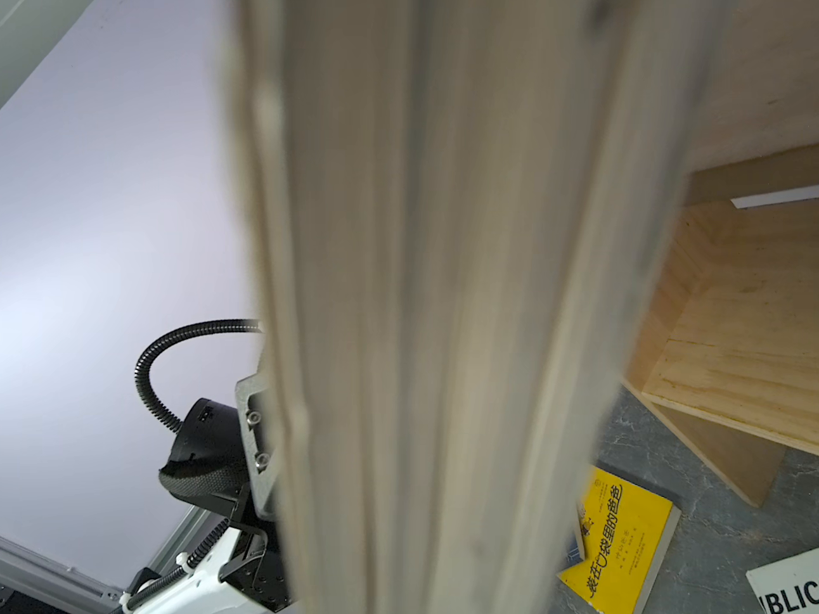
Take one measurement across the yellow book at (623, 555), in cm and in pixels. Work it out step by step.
Actual span ≈ 9.2 cm
Edges: (584, 540), (658, 569)
Span in pixels = √((658 − 584)² + (569 − 540)²) = 79 px
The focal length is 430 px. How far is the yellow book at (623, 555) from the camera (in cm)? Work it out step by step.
Depth = focal length × actual span ÷ span in pixels = 430 × 9.2 ÷ 79 = 50.1 cm
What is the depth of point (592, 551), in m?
0.549
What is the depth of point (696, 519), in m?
0.486
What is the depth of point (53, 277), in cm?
62.2
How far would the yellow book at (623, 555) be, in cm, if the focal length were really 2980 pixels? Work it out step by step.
Depth = focal length × actual span ÷ span in pixels = 2980 × 9.2 ÷ 79 = 347.0 cm
